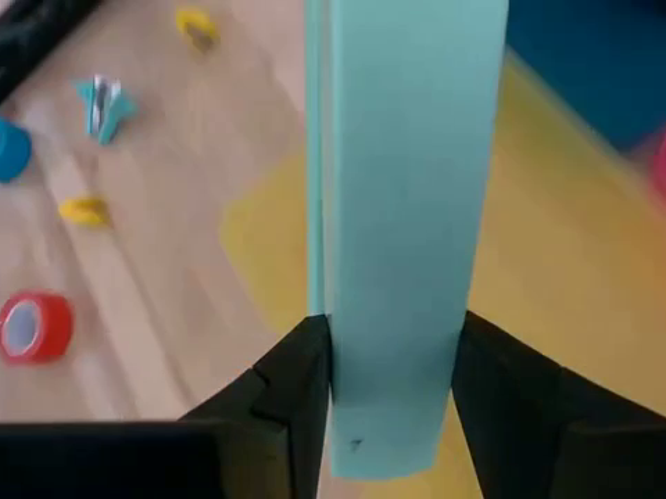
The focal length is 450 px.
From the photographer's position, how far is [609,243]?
0.818 ft

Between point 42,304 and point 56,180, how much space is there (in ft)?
0.413

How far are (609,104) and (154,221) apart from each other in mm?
341

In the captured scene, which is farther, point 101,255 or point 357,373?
point 101,255

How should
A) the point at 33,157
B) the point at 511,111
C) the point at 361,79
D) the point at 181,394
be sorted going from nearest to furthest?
1. the point at 361,79
2. the point at 511,111
3. the point at 181,394
4. the point at 33,157

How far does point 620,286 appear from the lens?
244mm

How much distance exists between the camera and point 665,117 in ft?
0.822

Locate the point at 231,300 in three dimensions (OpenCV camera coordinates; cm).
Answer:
(-7.6, 3.8, 33.7)

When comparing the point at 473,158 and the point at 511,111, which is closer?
the point at 473,158

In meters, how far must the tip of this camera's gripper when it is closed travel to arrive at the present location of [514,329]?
0.180

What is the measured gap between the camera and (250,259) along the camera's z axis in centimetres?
27.7

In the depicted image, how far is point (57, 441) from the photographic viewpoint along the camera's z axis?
0.035 m

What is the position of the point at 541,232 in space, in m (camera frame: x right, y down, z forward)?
(0.125, -0.010, 0.265)

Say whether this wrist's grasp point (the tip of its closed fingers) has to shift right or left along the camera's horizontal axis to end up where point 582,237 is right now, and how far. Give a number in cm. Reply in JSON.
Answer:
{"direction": "right", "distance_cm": 13.1}

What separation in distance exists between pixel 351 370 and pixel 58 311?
14.67 inches

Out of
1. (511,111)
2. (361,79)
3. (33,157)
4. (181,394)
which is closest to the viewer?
(361,79)

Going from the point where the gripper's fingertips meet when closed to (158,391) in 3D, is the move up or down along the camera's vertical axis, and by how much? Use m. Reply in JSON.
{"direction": "down", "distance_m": 0.090}

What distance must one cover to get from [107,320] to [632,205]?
0.389 metres

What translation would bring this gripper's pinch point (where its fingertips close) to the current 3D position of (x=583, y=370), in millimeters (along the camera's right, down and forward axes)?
(125, 48, 134)

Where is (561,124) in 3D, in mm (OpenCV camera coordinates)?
(140, -77, 271)

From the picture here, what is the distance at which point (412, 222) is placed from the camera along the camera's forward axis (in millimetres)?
82

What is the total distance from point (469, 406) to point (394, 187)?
1.82 inches

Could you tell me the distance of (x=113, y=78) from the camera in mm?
430

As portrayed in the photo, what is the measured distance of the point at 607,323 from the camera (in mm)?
243

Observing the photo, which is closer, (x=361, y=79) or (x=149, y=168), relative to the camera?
(x=361, y=79)

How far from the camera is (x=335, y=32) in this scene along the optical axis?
0.068 meters

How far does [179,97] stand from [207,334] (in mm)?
208
